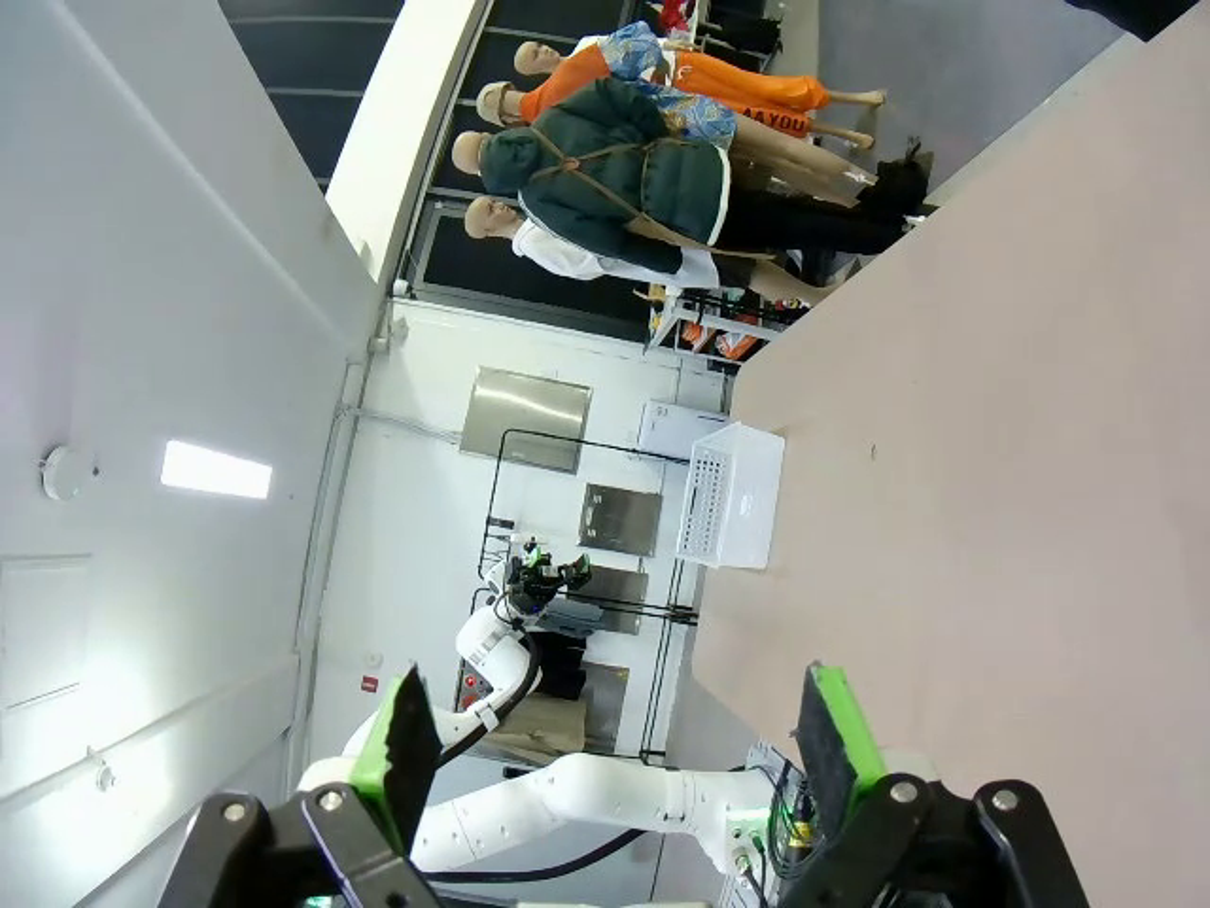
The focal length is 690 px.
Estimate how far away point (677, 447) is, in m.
4.252
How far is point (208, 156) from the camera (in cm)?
186.3
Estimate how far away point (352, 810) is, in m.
0.087
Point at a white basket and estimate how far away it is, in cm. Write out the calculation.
Position in the image: (728, 509)
Opposite edges: (720, 564), (742, 423)
Span in pixels = √((742 − 720)² + (564 − 423)²) = 143 px
True span ≈ 19.6 cm
Distance = focal length × true span / span in pixels = 690 × 19.6 / 143 = 94.6 cm
